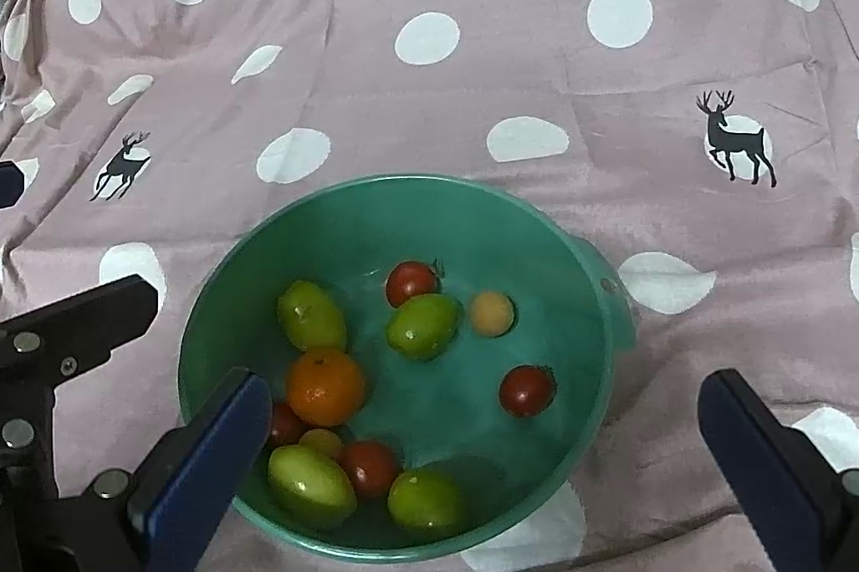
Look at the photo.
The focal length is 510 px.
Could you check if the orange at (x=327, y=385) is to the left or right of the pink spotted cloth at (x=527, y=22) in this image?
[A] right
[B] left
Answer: [B]
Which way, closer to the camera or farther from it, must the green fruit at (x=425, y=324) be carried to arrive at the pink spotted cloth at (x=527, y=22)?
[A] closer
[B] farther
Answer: [B]
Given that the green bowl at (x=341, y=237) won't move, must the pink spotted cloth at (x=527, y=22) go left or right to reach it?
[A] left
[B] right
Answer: [A]
